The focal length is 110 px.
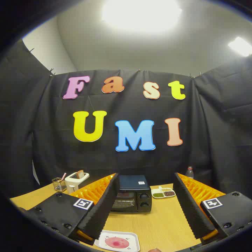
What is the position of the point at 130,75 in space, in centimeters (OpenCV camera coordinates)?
(2.5, -66.6, 120.7)

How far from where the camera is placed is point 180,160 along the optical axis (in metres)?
0.909

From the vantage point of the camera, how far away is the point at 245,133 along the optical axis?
0.516m

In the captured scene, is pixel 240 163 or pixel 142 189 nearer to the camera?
pixel 142 189

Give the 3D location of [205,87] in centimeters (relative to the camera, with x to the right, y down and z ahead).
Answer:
(87.9, -53.2, 101.3)

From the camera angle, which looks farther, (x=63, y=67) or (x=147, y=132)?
(x=63, y=67)

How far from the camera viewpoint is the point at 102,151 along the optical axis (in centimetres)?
93.1

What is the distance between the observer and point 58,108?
105.0 centimetres

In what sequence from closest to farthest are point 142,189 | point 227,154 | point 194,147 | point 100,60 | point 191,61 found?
point 142,189 → point 227,154 → point 194,147 → point 191,61 → point 100,60

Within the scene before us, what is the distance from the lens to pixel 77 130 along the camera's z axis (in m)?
0.985

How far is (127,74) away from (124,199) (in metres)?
1.327

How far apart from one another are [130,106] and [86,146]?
22.59 inches

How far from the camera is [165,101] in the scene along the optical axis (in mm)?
1103

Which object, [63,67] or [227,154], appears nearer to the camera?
[227,154]

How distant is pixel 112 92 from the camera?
44.41 inches

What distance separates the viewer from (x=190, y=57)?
159.0 centimetres

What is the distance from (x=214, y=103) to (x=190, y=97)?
30.6 cm

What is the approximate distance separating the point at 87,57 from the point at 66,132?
2.116 metres

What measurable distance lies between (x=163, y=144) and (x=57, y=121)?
1.043 meters

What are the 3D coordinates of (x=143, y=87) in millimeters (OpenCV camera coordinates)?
(165, -468, 1150)

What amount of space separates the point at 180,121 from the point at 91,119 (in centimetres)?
84.2

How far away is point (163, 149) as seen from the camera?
0.944 m

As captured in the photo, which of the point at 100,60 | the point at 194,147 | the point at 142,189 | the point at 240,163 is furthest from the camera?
the point at 100,60
